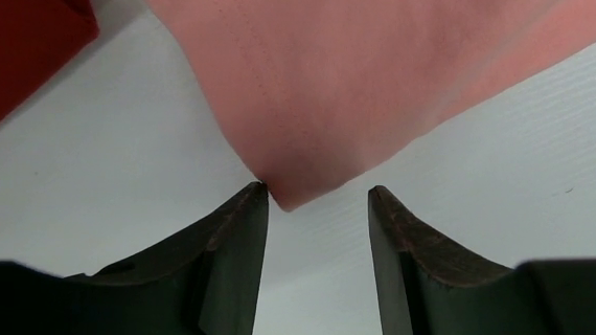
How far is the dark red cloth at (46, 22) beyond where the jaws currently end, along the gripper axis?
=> around 1.8 cm
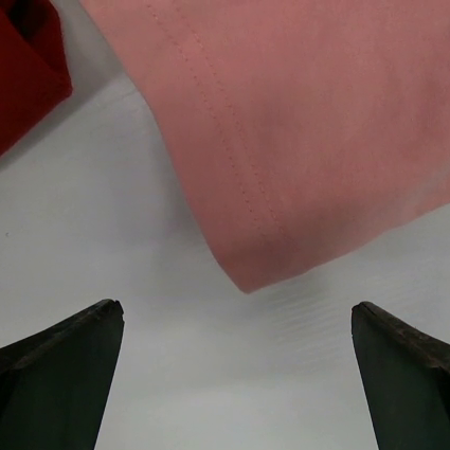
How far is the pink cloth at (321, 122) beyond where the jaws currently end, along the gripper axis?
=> around 3.3 cm
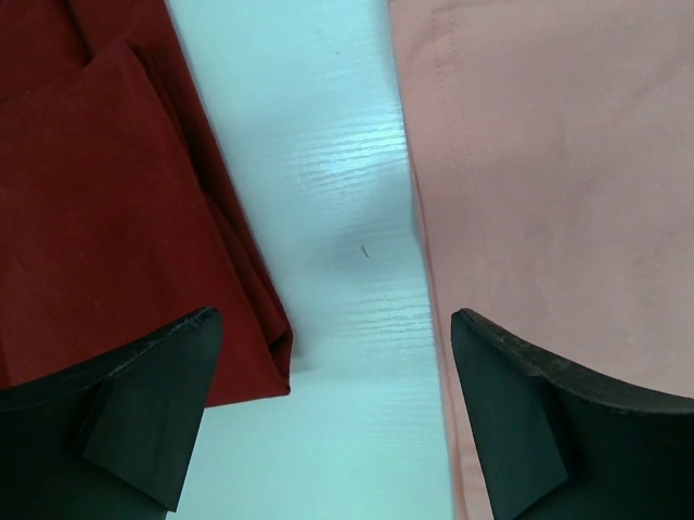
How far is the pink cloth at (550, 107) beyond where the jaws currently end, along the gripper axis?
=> around 7.9 cm
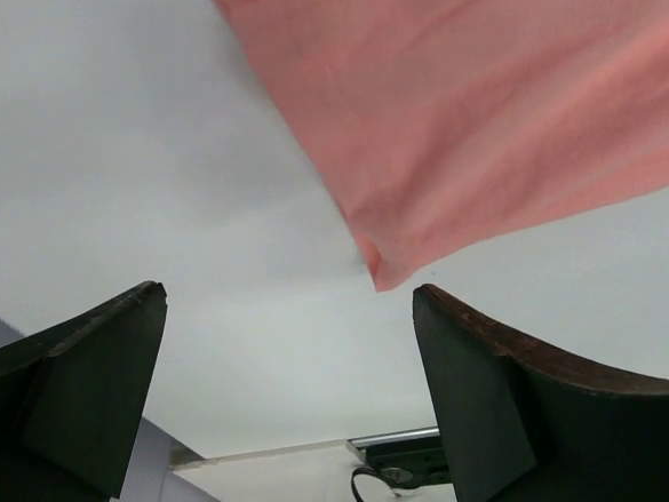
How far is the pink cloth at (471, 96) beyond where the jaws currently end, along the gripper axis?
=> around 6.0 cm
